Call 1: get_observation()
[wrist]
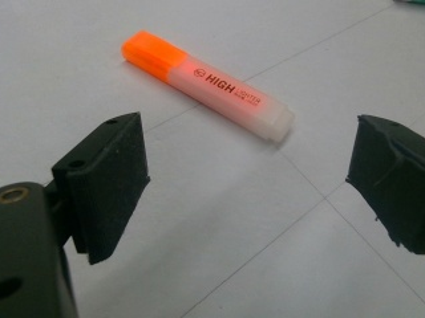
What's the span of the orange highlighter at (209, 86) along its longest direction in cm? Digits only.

12.1

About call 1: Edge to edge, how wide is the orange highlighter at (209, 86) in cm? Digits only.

2.2

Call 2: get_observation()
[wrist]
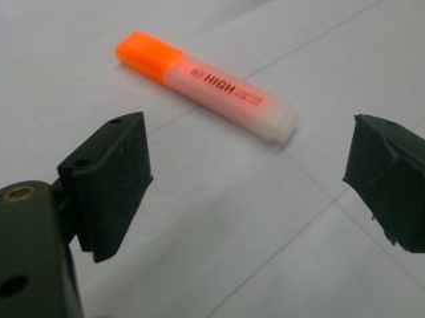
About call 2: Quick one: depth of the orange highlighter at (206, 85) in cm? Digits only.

16.7

